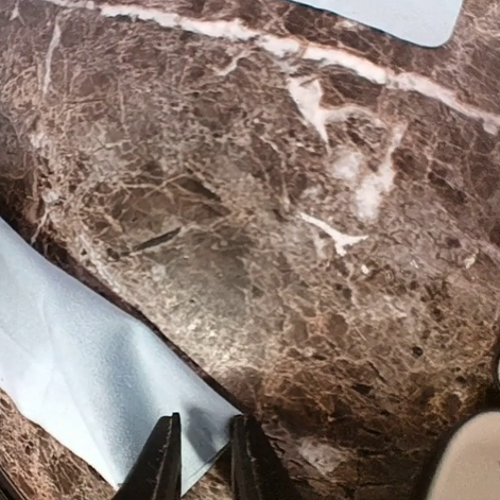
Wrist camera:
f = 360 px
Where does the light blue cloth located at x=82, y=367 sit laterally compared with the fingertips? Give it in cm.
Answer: 3.8cm to the left
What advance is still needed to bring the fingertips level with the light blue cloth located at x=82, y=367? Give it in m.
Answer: 0.015m
